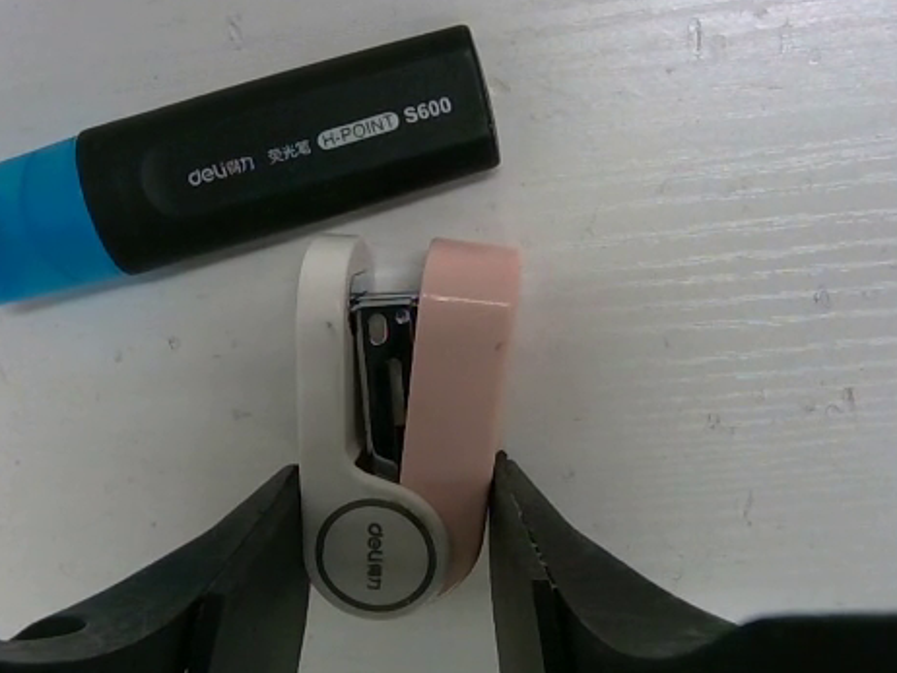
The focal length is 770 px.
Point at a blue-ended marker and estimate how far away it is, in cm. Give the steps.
Pixel: (224, 169)
Edges: (196, 100), (237, 243)
Size in the image = √((237 − 196)² + (243 − 100)²) = 149 px
Actual size ≈ 2.5 cm
Distance from the camera = focal length × actual size ÷ size in the image = 770 × 2.5 ÷ 149 = 12.9 cm
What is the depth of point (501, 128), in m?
0.136
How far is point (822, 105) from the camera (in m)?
0.126
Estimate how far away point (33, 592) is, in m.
0.179
